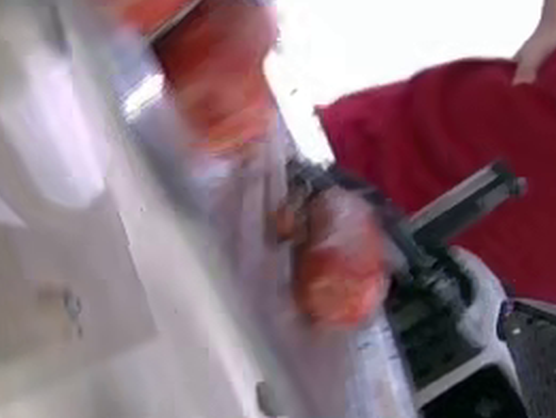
[request] Let me check the distance from the surface at 11,156 to the surface at 480,122.
[reply] The Euclidean distance from the surface at 11,156 to the surface at 480,122 measures 69.7 cm.
[request] Depth to the surface at 473,118, please.
[reply] Seen from the camera, the surface at 473,118 lies at a depth of 94.7 cm.
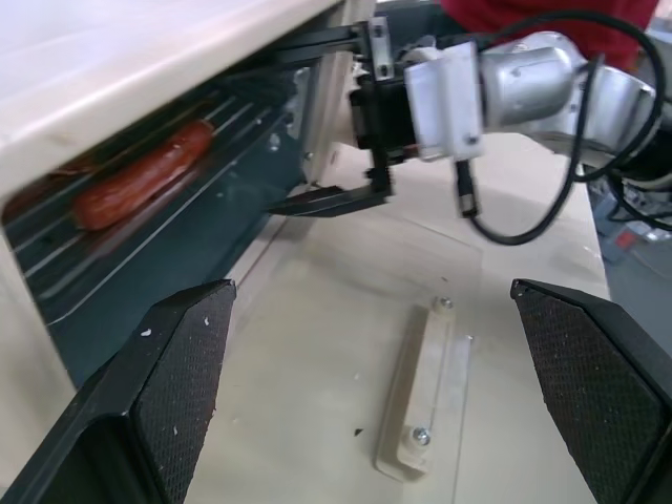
[request] Let me check the distance from the surface at 408,239 to the surface at 37,218.
[reply] The Euclidean distance from the surface at 408,239 to the surface at 37,218 measures 26.7 cm.
[request] Depth to the surface at 37,218, please.
[reply] Seen from the camera, the surface at 37,218 lies at a depth of 16.7 cm.
